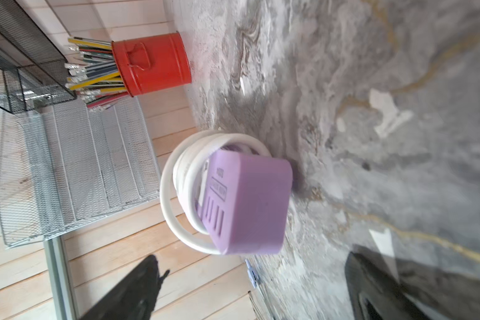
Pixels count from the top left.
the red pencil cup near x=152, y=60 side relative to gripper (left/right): left
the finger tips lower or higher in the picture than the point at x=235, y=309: higher
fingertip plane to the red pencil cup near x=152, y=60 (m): 0.324
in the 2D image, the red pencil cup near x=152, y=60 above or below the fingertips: above
